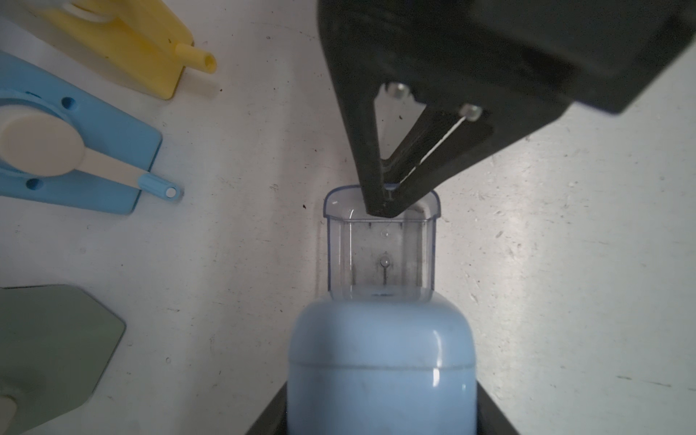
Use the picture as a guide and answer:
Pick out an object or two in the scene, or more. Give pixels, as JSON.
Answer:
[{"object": "clear plastic tray", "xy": [380, 256]}, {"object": "pale blue pencil sharpener", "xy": [380, 357]}]

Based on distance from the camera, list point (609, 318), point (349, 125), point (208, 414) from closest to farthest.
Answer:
point (349, 125) < point (609, 318) < point (208, 414)

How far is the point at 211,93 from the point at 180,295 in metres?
0.128

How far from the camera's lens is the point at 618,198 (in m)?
0.134

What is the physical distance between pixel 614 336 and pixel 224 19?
0.301 m

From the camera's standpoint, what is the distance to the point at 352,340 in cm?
6.4

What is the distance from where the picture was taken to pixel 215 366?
152 mm

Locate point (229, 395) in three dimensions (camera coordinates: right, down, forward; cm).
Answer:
(-8.7, 9.3, 15.0)

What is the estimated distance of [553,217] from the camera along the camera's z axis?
137 millimetres

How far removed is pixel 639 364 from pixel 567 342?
0.121 ft

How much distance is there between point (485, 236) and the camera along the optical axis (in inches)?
5.49

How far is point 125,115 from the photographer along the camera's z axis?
143 mm

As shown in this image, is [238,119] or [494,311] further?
[238,119]

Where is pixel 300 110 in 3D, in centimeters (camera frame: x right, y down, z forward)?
(-4.4, -7.5, 15.7)

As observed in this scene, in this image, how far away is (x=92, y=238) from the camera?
0.553 feet

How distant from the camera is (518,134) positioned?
0.214ft

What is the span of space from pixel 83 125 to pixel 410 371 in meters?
0.190
